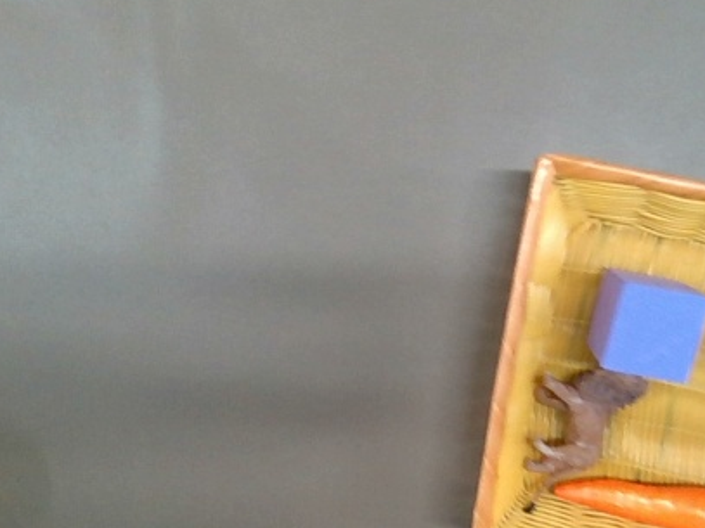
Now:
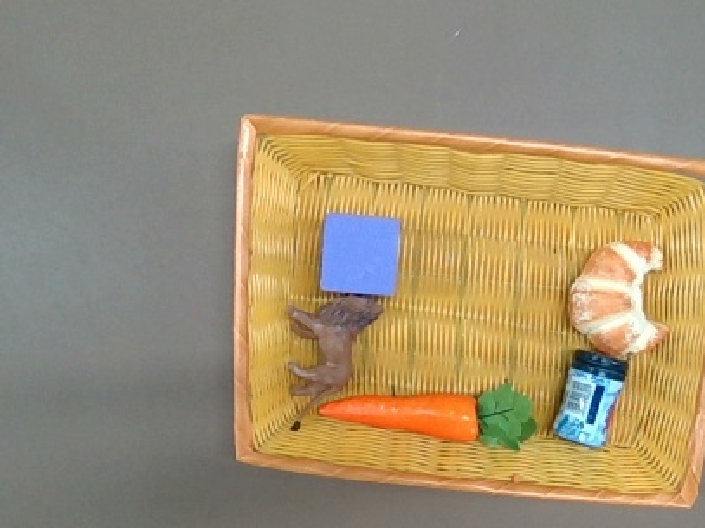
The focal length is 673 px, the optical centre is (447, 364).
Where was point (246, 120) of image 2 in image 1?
[546, 160]
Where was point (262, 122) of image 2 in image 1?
[565, 164]
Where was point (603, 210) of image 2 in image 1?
out of view
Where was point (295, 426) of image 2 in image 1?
[529, 508]
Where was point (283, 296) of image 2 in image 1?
[535, 358]
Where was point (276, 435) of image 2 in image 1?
[510, 519]
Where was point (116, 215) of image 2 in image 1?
[345, 240]
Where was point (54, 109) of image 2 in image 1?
[288, 111]
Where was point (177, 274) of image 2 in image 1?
[406, 315]
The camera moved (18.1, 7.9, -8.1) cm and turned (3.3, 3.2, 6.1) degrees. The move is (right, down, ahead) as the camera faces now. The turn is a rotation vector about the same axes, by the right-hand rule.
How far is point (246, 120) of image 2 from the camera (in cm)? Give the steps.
Match in image 1: (546, 160)
Lens distortion: small
Without the rotation = (546, 160) rotated by (-3.3, -3.2, -6.1) degrees = (487, 195)
Parallax in x = 487 − 246 = 241 px
Pixels from centre = 487 − 447 = 40 px
Depth = (focal length × move right − pixels from centre × move ahead) / parallax = (673 × 18.1 − 40 × (-8.1)) / 241 = (12181.3 − (-324)) / 241 = 12505.3 / 241 = 51.9 cm
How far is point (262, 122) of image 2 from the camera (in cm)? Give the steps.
Match in image 1: (565, 164)
Lens distortion: small
Without the rotation = (565, 164) rotated by (-3.3, -3.2, -6.1) degrees = (506, 198)
Parallax in x = 506 − 262 = 244 px
Pixels from centre = 506 − 447 = 59 px
Depth = (focal length × move right − pixels from centre × move ahead) / parallax = (673 × 18.1 − 59 × (-8.1)) / 244 = (12181.3 − (-477.9)) / 244 = 12659.2 / 244 = 51.9 cm
